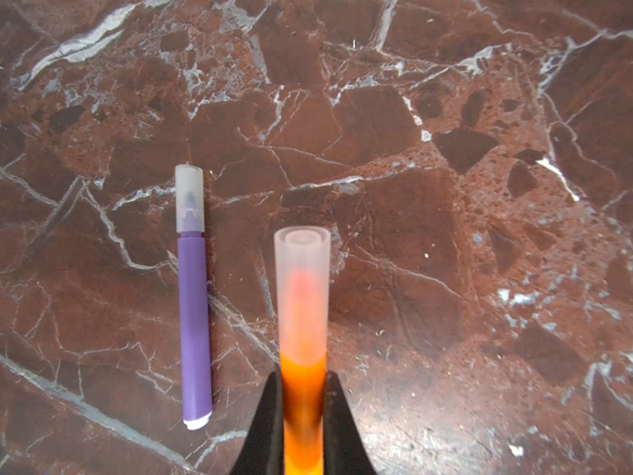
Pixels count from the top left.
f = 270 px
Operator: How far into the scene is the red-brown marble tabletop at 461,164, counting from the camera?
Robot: 148 millimeters
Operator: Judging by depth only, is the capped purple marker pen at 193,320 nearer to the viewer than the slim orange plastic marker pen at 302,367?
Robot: no
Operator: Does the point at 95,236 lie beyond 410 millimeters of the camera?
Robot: no
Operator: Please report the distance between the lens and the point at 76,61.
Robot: 174 millimeters
